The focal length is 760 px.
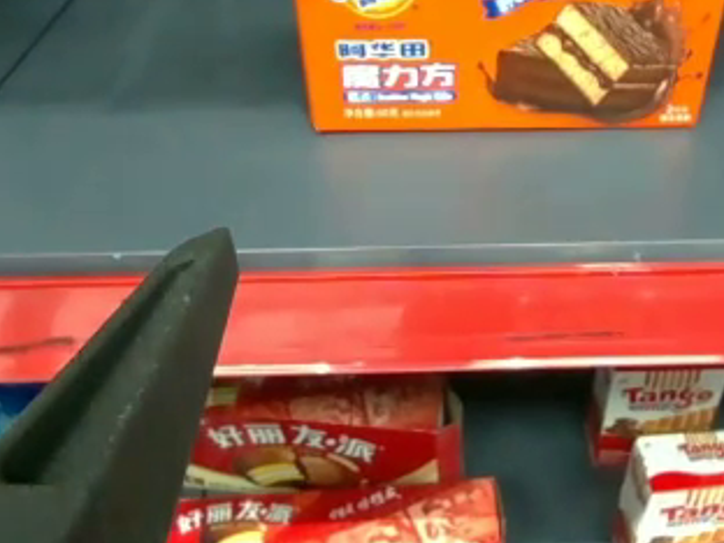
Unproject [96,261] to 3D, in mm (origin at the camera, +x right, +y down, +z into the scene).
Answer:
(-98, -4, 305)

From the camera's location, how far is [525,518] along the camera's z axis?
0.63 m

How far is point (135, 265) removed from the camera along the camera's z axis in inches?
11.94

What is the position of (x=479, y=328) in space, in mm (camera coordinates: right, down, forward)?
(46, 22, 289)

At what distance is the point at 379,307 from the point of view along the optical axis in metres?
0.29

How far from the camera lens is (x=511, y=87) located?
327 millimetres

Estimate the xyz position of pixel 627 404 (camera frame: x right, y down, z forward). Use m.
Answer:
(0.224, 0.113, 0.613)

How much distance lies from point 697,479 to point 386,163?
0.34 m

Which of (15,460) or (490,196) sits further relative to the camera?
(490,196)

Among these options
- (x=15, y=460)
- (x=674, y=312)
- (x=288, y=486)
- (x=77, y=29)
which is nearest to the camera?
(x=15, y=460)

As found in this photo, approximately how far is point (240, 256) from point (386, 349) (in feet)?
0.22

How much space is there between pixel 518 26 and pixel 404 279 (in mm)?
118

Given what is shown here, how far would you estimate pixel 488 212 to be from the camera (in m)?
0.30

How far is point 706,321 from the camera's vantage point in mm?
277

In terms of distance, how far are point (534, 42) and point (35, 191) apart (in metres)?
0.22

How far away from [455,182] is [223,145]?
11.1cm

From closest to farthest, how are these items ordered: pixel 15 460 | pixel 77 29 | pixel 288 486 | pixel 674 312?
pixel 15 460
pixel 674 312
pixel 77 29
pixel 288 486

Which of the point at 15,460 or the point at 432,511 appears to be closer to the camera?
the point at 15,460

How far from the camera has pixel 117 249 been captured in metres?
0.31

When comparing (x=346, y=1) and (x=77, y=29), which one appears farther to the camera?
(x=77, y=29)

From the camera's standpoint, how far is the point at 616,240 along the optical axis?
0.28 metres

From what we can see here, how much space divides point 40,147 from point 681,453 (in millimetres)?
441

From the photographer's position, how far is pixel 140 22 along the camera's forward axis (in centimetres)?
46.8
